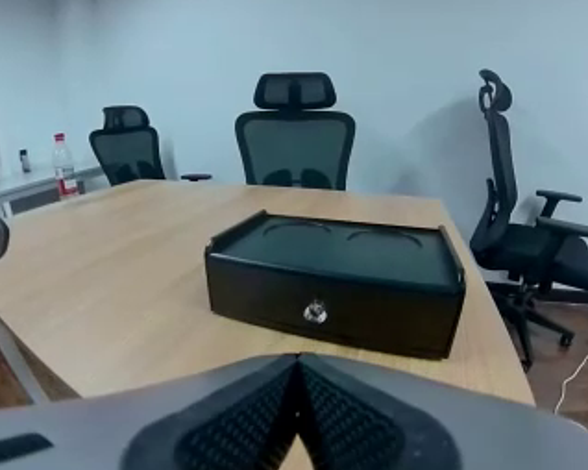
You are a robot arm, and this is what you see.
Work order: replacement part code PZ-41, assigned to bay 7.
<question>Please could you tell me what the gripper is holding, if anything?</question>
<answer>Nothing</answer>
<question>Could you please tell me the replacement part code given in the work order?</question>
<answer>PZ-41</answer>
<question>Which is closest to the camera between the point at (x=400, y=160) and the black box at pixel (x=335, y=280)?</question>
<answer>The black box at pixel (x=335, y=280).</answer>
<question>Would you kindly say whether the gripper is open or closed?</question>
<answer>The gripper appears to be closed, with its fingertips meeting.</answer>
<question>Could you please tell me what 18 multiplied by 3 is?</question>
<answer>54</answer>
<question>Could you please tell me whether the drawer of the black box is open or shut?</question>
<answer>Shut</answer>
